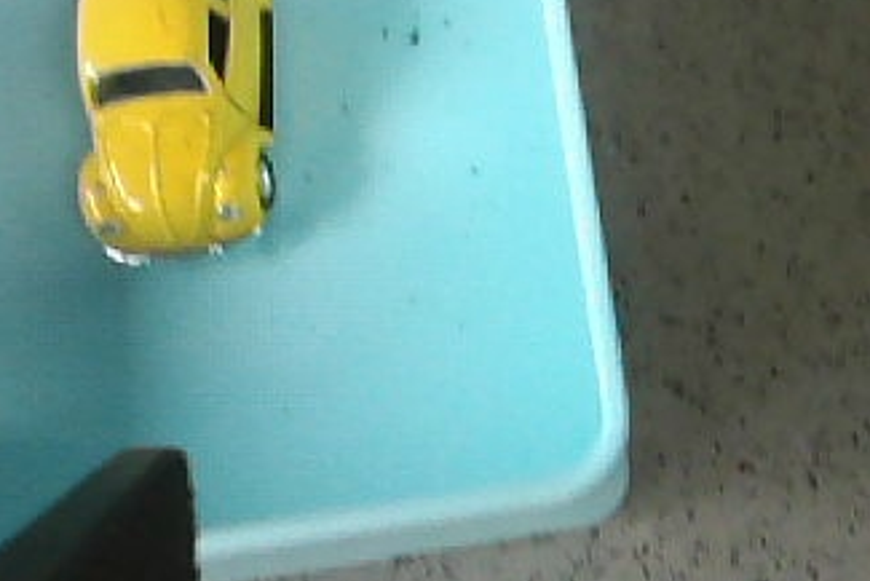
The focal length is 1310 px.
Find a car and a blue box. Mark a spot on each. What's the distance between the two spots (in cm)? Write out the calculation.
Car: pixel (172, 30), depth ≈ 33.4 cm
Blue box: pixel (386, 378), depth ≈ 33.5 cm
Offset across the image ≈ 10.4 cm
Depth offset = 33.5 - 33.4 = 0.1 cm
Total distance = √(offset across the image² + depth offset²) = √(10.4² + 0.1²) = 10.4 cm
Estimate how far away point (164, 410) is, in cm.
33.9
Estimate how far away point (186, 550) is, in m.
0.107
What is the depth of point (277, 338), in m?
0.343
